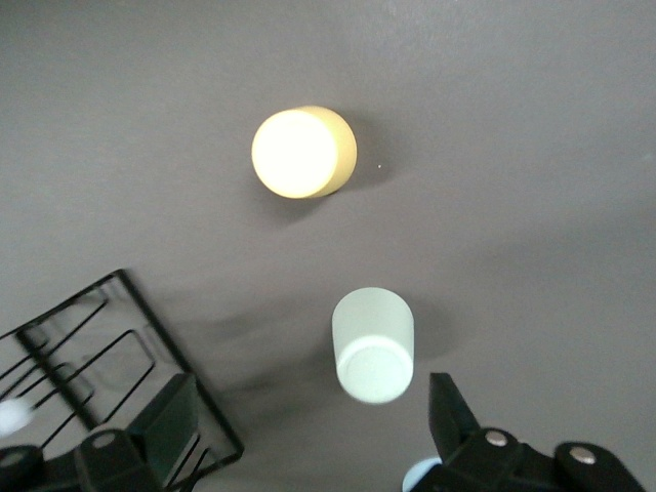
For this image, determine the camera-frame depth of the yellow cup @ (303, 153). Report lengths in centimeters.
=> About 25.8 centimeters.
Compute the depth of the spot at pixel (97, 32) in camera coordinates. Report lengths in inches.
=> About 12.9 inches.
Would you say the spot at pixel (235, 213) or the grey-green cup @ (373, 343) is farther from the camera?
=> The spot at pixel (235, 213).
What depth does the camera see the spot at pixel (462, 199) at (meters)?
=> About 0.343 meters.
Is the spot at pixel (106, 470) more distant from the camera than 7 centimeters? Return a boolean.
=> True
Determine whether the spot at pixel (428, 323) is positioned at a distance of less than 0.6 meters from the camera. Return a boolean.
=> True
